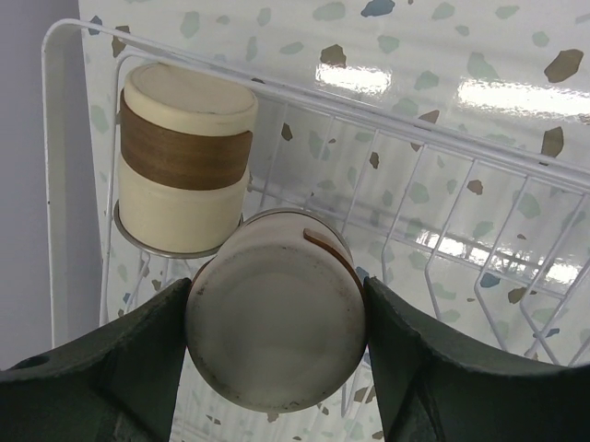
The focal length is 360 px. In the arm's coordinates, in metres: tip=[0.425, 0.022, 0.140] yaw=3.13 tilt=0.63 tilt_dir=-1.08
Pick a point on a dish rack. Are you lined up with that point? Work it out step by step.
Dish rack: at (420, 147)
Spot straight below the gripper: (281, 283)
Error right in the image ≈ 0.048 m
Error up in the image ≈ 0.047 m
Image right, in the arm's axes = (cos(yaw), sin(yaw)) = (cos(3.13), sin(3.13)) = (-1.000, 0.012)
Image up, in the arm's axes = (-sin(yaw), cos(yaw)) = (-0.012, -1.000)
Move = error right · image right + error up · image up = 0.048 · (-1.000, 0.012) + 0.047 · (-0.012, -1.000) = (-0.049, -0.046) m
New position = tip + move = (0.425, 0.022) + (-0.049, -0.046) = (0.376, -0.024) m
Distance to move = √((-0.049)² + (-0.046)²) = 0.067 m
Lined up (within 0.02 m)? 0.067 ≥ 0.02, so no
